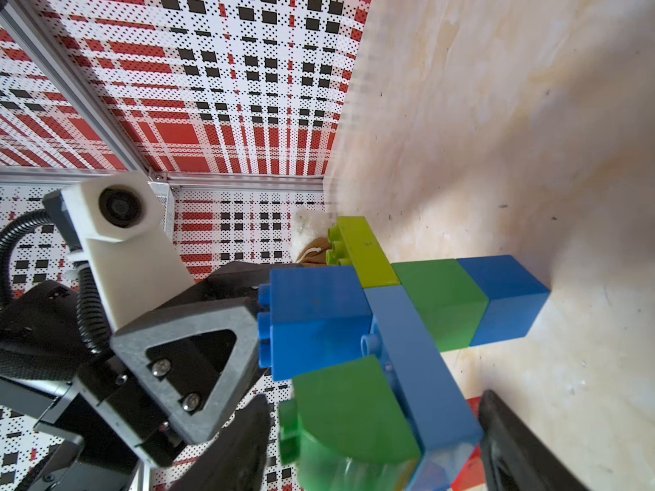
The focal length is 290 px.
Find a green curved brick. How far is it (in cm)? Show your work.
Position in the image: (346, 434)
Endpoints: (295, 462), (402, 414)
Size in pixels = √((402 - 295)² + (462 - 414)²) = 117 px
Physical size ≈ 3.2 cm
Distance = focal length × physical size / size in pixels = 290 × 3.2 / 117 = 7.9 cm
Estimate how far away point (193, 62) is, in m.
0.51
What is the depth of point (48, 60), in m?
0.43
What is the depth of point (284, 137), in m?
0.72
